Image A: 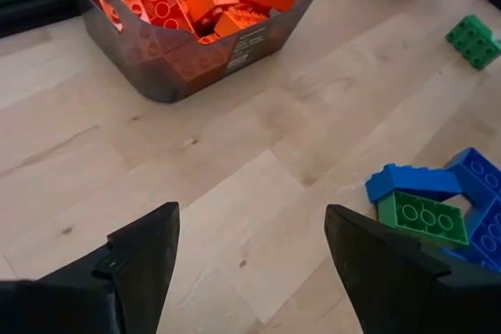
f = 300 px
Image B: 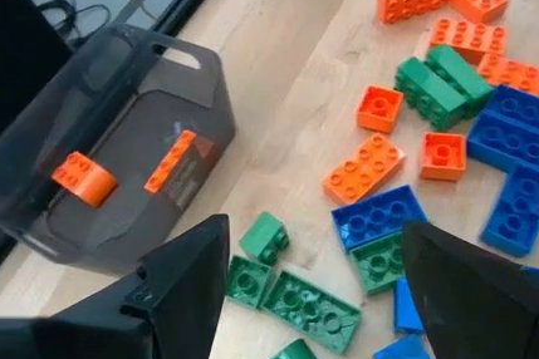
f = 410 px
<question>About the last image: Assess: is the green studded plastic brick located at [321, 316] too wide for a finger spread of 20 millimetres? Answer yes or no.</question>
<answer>yes</answer>
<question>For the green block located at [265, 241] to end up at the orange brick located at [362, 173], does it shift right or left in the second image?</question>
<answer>right</answer>
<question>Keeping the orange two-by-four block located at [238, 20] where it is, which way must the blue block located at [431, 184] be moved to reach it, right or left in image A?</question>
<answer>left</answer>
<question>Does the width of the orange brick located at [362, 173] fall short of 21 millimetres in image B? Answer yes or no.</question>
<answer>no</answer>
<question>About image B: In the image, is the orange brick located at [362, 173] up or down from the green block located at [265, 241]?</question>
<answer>up</answer>
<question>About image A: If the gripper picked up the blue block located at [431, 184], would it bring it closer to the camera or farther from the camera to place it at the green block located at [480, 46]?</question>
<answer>farther</answer>
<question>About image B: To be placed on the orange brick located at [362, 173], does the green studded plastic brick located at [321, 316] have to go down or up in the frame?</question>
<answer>up</answer>
